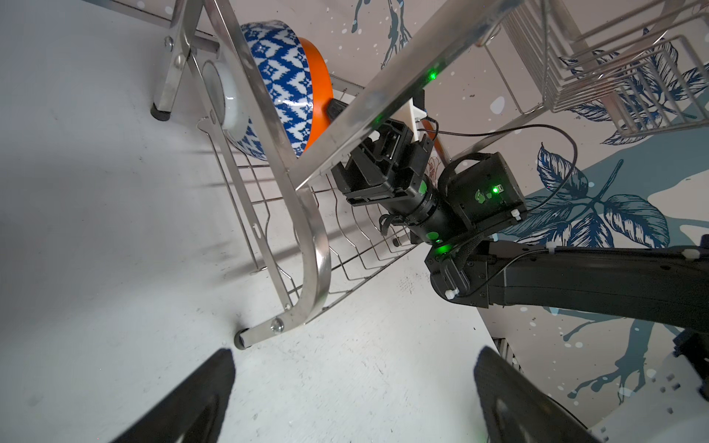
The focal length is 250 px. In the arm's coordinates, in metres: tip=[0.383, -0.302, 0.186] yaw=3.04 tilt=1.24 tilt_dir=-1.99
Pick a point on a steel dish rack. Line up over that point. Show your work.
Steel dish rack: pixel (343, 251)
Spot straight below the gripper: (203, 391)
Gap right in the picture ≈ 0.136 m
Gap up in the picture ≈ 0.166 m
Picture right, in the arm's axes = (cos(yaw), sin(yaw)) = (cos(3.04), sin(3.04)) = (-0.995, 0.101)
Picture up, in the arm's axes = (-sin(yaw), cos(yaw)) = (-0.101, -0.995)
Move = gap right × picture right + gap up × picture up = 0.136 × (-0.995, 0.101) + 0.166 × (-0.101, -0.995) = (-0.152, -0.151) m
New position = tip + move = (0.383, -0.302) + (-0.152, -0.151) = (0.231, -0.453) m
Distance to move = √((-0.152)² + (-0.151)²) = 0.214 m
Lined up already (within 0.02 m)? 0.214 ≥ 0.02, so no
